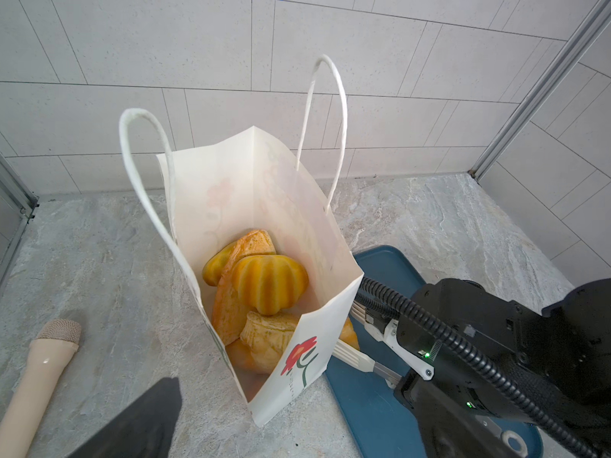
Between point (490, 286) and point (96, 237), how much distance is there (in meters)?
0.801

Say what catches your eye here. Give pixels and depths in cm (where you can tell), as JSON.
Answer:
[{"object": "white paper bag", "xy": [247, 191], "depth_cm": 32.4}, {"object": "beige rolling pin", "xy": [36, 380], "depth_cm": 29.2}, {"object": "striped croissant", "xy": [350, 337]}]

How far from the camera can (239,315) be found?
31.6 centimetres

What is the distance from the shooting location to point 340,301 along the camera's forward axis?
0.184 m

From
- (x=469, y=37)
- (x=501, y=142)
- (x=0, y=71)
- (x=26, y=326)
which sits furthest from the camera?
(x=501, y=142)

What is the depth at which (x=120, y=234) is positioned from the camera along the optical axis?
0.477 metres

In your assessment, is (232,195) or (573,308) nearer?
(573,308)

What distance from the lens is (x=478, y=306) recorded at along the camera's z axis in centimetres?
18.3

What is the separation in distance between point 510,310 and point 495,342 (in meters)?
0.032

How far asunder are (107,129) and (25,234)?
23.0cm

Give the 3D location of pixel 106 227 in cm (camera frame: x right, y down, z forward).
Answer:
(-38.5, -0.2, 48.3)

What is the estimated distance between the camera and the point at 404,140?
2.320 ft

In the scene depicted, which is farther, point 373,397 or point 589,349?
point 373,397

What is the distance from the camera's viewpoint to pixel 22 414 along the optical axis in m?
0.271

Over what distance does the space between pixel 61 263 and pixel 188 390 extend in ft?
1.020

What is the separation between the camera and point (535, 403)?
0.161m

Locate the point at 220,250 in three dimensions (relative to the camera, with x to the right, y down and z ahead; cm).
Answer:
(-12.6, 3.0, 37.1)

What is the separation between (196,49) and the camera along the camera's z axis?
1.440 feet
